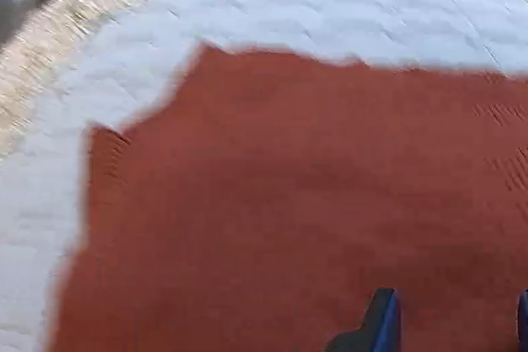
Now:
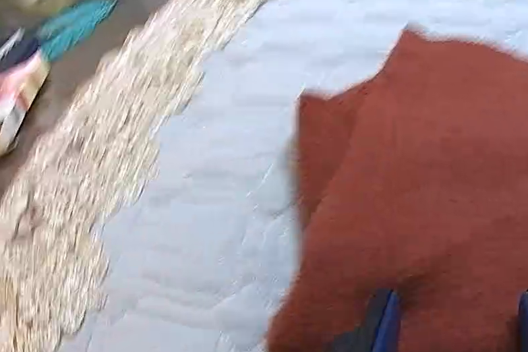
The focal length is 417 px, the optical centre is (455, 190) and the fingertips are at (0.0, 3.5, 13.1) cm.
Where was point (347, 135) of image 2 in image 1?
[127, 165]
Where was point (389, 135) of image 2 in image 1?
[172, 160]
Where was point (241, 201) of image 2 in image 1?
[50, 241]
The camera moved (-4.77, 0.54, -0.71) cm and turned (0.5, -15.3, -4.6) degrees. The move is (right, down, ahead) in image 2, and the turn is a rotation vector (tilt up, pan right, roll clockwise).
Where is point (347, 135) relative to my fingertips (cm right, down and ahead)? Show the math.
Match in image 1: (127, 165)
Lens distortion: too large to triangulate
Depth ≈ 18.6 cm
Right of the camera = (x − centre x) × depth ÷ focal length = (347 − 455) × 18.6 ÷ 417 = -4.8 cm
Down from the camera = (y − centre y) × depth ÷ focal length = (135 − 190) × 18.6 ÷ 417 = -2.5 cm
From the fingertips = (right, down, depth) − fingertips = (-4.8, -2.5, 18.6) − (0.0, 3.5, 13.1) = (-4.8, -6.0, 5.5) cm
Between the fingers? no
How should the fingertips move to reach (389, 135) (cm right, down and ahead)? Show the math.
Match in image 1: (172, 160)
Lens distortion: too large to triangulate
Depth ≈ 18.4 cm
Right of the camera = (x − centre x) × depth ÷ focal length = (389 − 455) × 18.4 ÷ 417 = -2.9 cm
Down from the camera = (y − centre y) × depth ÷ focal length = (135 − 190) × 18.4 ÷ 417 = -2.4 cm
From the fingertips = (right, down, depth) − fingertips = (-2.9, -2.4, 18.4) − (0.0, 3.5, 13.1) = (-2.9, -5.9, 5.3) cm
Between the fingers? no
